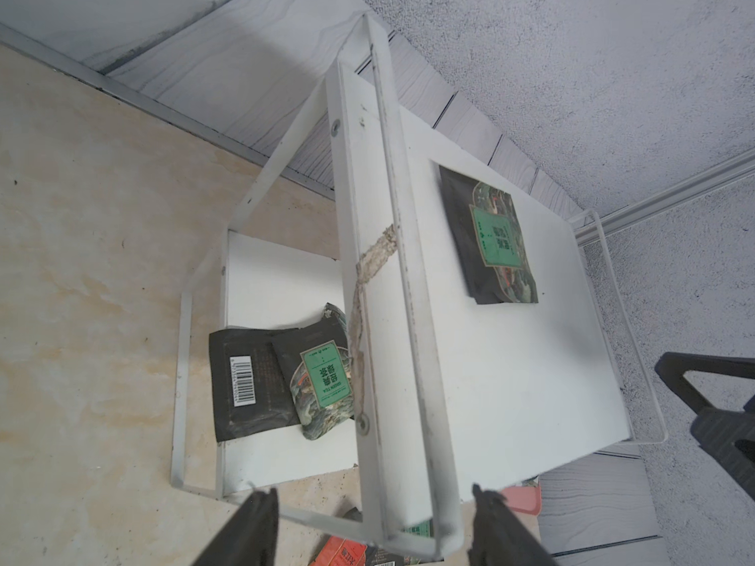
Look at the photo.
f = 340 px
- the green label at column 323, row 360 offset from fingertips along pointing direction: 7 in.
- the green label at column 323, row 360 lateral side vs the fingertips: Left.
